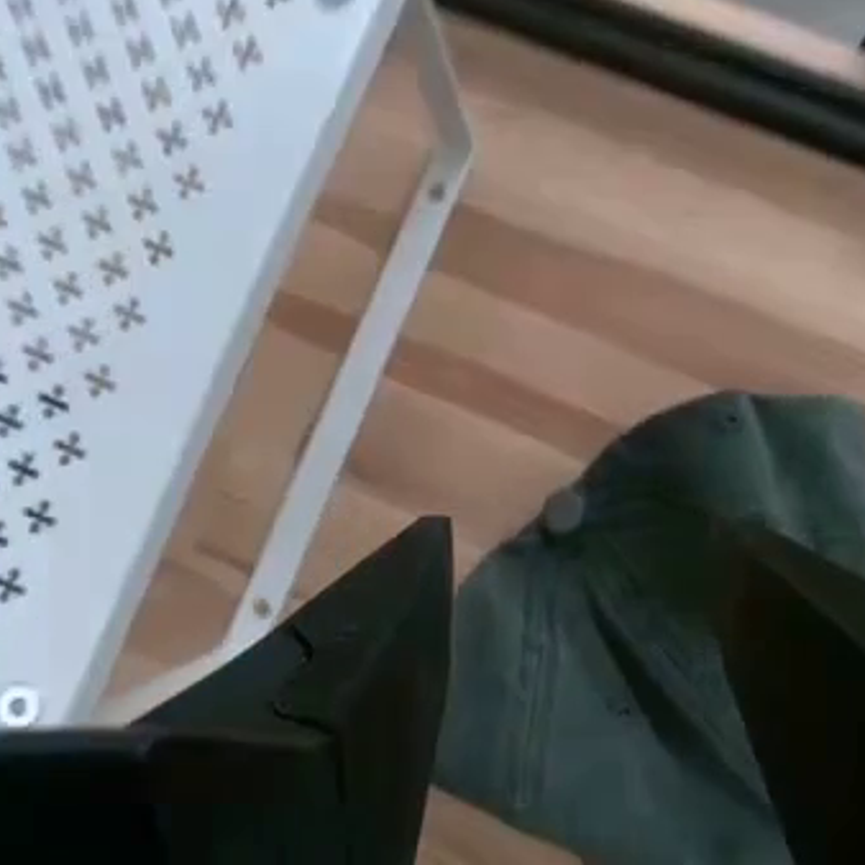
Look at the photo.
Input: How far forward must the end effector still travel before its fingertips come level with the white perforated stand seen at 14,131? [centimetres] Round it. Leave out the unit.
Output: 10
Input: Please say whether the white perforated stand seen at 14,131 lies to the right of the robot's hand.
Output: nope
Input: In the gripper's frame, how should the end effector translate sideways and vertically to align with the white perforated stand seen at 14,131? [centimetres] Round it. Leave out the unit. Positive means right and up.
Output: [-12, 5]
